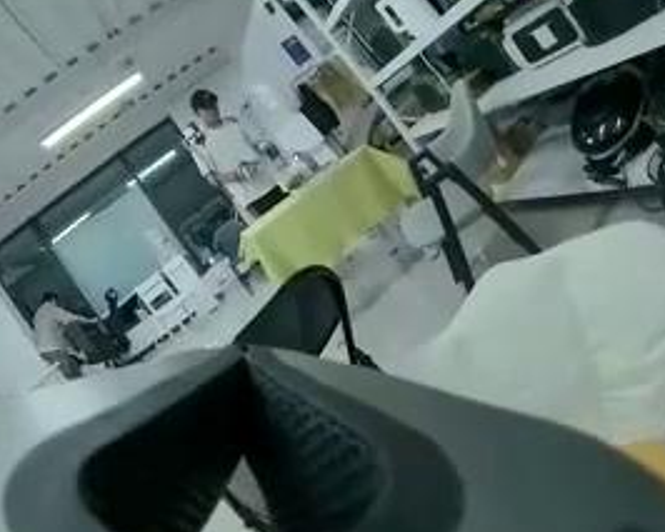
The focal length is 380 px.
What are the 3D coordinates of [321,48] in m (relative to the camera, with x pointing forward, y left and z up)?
(5.281, 0.066, 3.358)

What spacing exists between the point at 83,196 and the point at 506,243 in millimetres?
4730

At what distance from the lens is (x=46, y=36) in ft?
6.592

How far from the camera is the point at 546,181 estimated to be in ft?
5.563

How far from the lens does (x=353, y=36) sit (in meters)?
2.042

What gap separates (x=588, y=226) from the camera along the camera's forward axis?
1.501 metres

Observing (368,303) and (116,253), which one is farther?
(116,253)

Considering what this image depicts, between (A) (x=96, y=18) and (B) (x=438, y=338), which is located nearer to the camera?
(B) (x=438, y=338)

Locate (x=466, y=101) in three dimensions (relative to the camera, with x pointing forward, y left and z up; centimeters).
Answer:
(127.0, -50.0, 56.4)

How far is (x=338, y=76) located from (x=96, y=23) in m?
3.528

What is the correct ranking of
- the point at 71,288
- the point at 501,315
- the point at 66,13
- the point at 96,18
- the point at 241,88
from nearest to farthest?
the point at 501,315, the point at 66,13, the point at 96,18, the point at 71,288, the point at 241,88

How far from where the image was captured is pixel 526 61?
132.7cm

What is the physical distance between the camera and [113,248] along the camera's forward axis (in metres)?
4.338

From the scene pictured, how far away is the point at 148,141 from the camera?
14.404ft

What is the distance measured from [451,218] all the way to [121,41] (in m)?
3.309

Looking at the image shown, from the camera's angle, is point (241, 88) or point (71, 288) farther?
point (241, 88)

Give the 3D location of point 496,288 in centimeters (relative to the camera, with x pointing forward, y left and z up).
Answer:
(75.2, -31.9, -5.1)

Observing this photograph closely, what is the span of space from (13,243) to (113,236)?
1449 millimetres

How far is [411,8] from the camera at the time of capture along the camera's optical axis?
4.669ft

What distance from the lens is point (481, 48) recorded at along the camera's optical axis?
59.24 inches

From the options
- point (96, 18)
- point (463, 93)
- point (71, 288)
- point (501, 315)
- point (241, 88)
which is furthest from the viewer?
point (241, 88)

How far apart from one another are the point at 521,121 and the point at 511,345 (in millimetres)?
1919

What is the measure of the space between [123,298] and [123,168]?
171.0 cm
